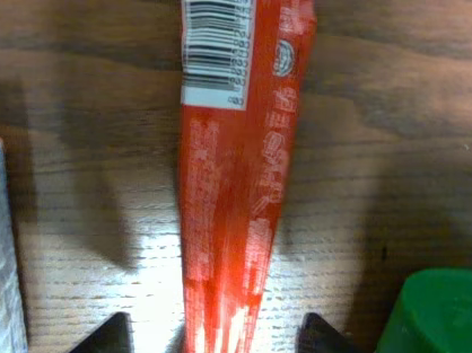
Centering the claw on the red pouch at (247, 35) means moving it 0.01 m right and 0.07 m up.
Measured from the camera, the red pouch at (247, 35) is 0.08 m away.
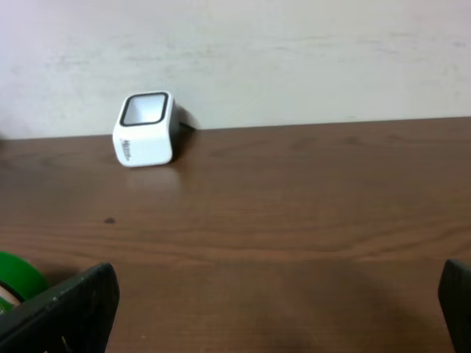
Measured from the camera, the jar is 0.25 m away.
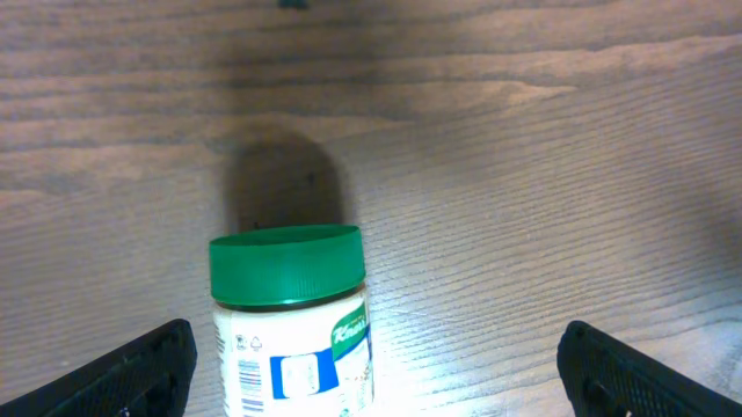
Measured from the camera, the round green lid is 0.14 m away.
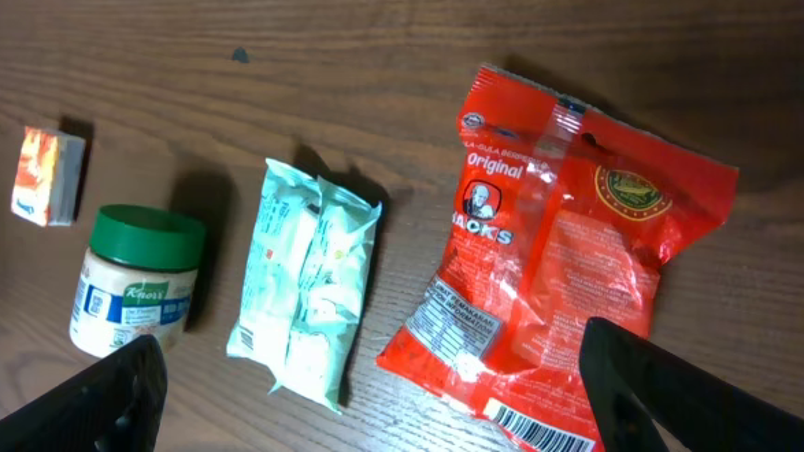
Measured from the camera, the jar is 0.26 m away.
